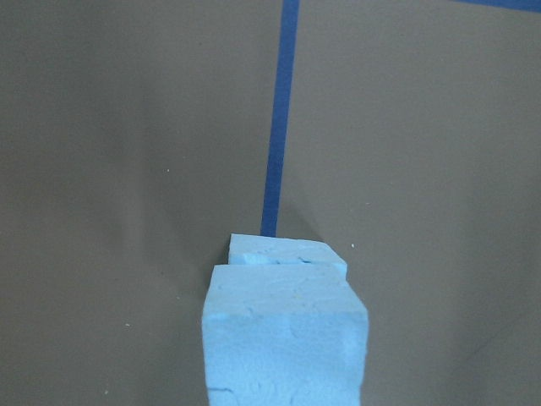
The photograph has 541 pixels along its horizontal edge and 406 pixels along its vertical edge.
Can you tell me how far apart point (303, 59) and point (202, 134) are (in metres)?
0.077

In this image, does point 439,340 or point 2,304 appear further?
point 439,340

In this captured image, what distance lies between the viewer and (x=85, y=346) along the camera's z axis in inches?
9.91

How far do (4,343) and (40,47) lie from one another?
0.603 feet

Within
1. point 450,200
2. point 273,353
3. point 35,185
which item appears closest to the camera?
point 273,353

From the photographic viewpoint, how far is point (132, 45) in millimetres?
231

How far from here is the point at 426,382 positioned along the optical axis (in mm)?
276

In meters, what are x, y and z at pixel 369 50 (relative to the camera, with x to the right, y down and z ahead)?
(0.062, -0.096, 0.243)

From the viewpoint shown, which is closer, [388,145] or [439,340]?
[388,145]

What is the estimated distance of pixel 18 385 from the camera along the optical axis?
25.1cm

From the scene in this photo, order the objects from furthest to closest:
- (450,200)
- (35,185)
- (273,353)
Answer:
1. (450,200)
2. (35,185)
3. (273,353)

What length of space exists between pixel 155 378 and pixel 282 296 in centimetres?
15.7

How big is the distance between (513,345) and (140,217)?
27.2 centimetres

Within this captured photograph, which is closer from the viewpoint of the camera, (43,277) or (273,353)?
(273,353)

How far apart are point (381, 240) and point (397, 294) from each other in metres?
0.040

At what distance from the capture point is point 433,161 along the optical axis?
0.840ft

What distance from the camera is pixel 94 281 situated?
24.7 centimetres

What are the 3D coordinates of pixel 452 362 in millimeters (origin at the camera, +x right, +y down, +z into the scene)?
(128, 111, 275)

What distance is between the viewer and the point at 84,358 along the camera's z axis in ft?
0.828

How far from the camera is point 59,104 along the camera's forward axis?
23.2 cm

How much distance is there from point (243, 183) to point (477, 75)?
0.165 m

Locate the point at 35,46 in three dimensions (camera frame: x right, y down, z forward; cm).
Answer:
(-13.6, -9.1, 22.6)

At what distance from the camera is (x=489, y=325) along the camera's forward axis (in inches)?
10.79
